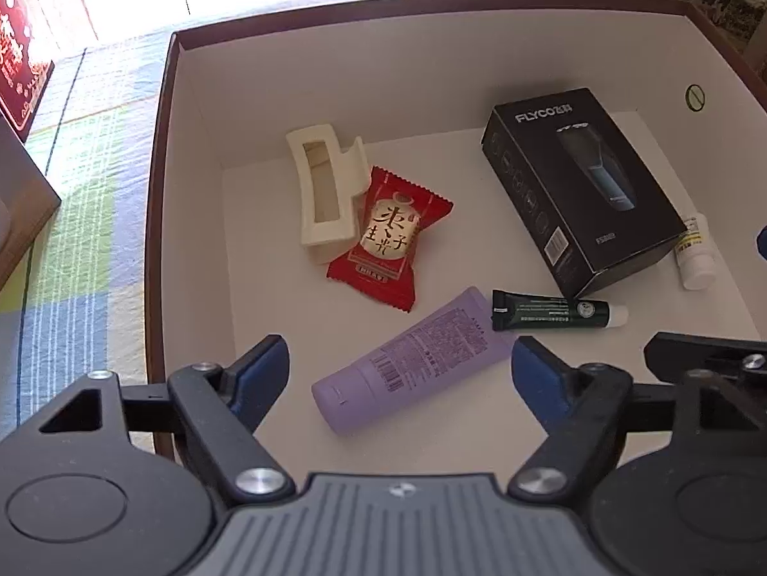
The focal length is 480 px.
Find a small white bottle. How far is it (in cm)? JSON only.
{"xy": [695, 252], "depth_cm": 27.3}
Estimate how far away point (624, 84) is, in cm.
32.9
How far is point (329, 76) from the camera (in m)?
0.27
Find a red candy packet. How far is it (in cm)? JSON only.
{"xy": [389, 236], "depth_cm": 26.2}
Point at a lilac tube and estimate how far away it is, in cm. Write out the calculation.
Location: (412, 362)
Edges: (395, 337), (426, 398)
Span in the image = sqrt((426 - 395)**2 + (398 - 337)**2) = 68 px
Real span ~ 3.5 cm
Depth = focal length * real span / span in the image = 480 * 3.5 / 68 = 24.7 cm
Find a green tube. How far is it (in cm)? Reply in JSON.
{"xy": [553, 310], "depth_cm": 26.0}
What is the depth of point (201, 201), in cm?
23.6
